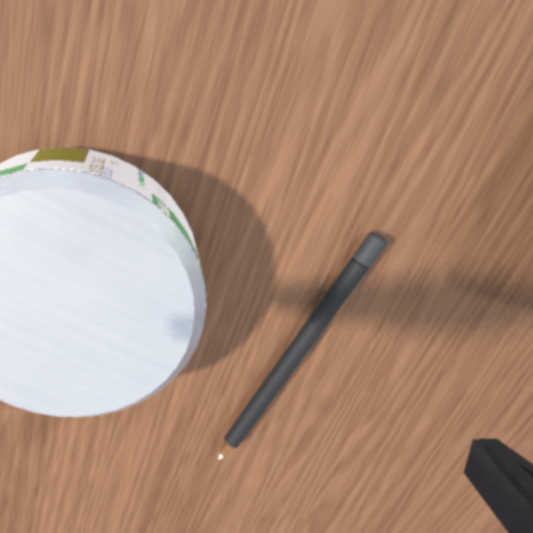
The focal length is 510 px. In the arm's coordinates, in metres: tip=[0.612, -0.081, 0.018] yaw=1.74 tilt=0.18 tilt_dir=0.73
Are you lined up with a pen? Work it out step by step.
Pen: at (305, 339)
Going straight down, the gripper lands at: (172, 291)
Offset right in the image ≈ 0.054 m
Offset up in the image ≈ -0.037 m
Image right, in the arm's axes = (cos(yaw), sin(yaw)) = (cos(1.74), sin(1.74)) = (-0.168, 0.986)
Image up, in the arm's axes = (-sin(yaw), cos(yaw)) = (-0.986, -0.168)
Move = offset right × image right + offset up × image up = 0.054 × (-0.168, 0.986) + (-0.037) × (-0.986, -0.168) = (0.027, 0.059) m
Target = tip + move = (0.612, -0.081) + (0.027, 0.059) = (0.639, -0.022) m
Distance to move = √(0.027² + 0.059²) = 0.065 m
Lined up (within 0.02 m)? 0.065 ≥ 0.02, so no
